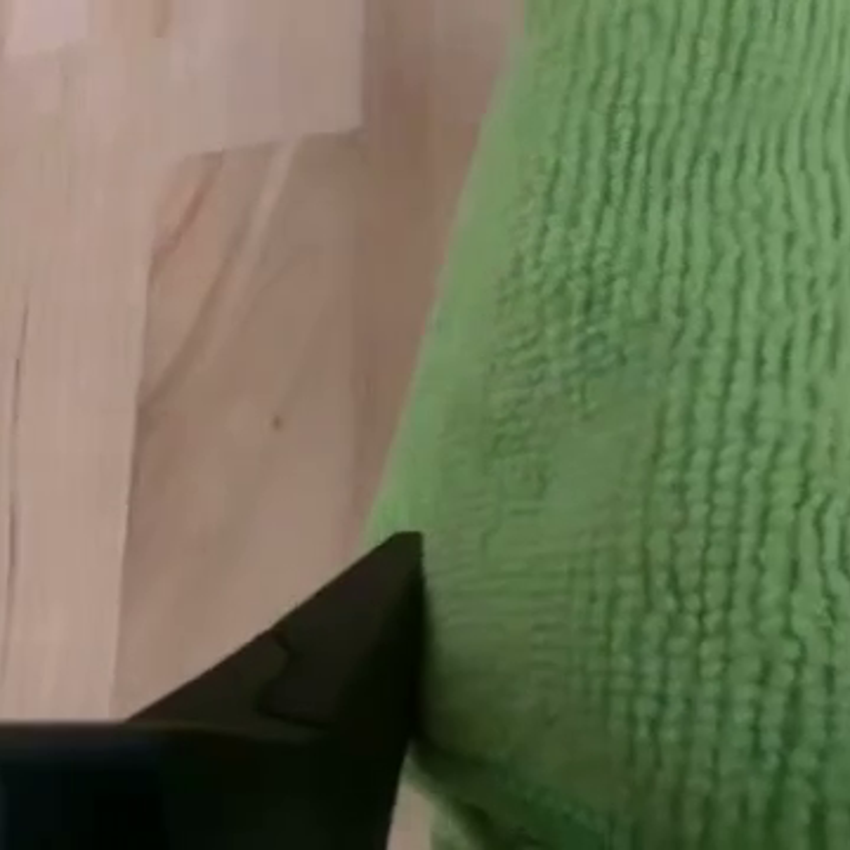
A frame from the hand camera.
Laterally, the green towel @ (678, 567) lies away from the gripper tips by 0.3 inches right.
